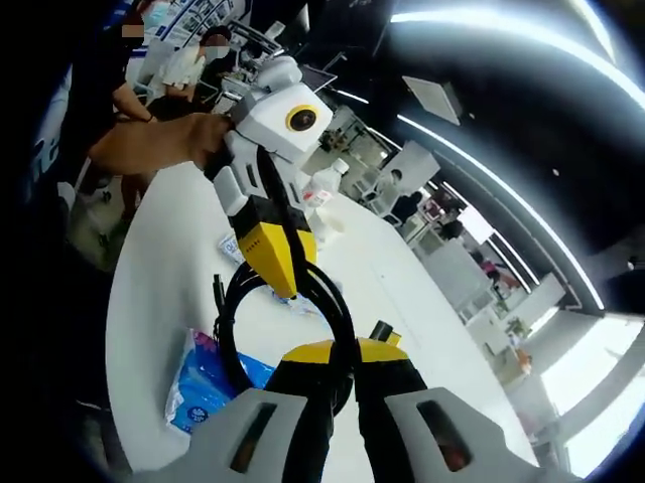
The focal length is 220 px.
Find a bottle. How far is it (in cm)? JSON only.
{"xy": [320, 188], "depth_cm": 42.0}
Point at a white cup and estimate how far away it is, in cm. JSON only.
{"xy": [326, 226], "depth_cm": 38.0}
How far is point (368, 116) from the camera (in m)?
5.03
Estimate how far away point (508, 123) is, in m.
1.92
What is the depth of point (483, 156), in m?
3.29
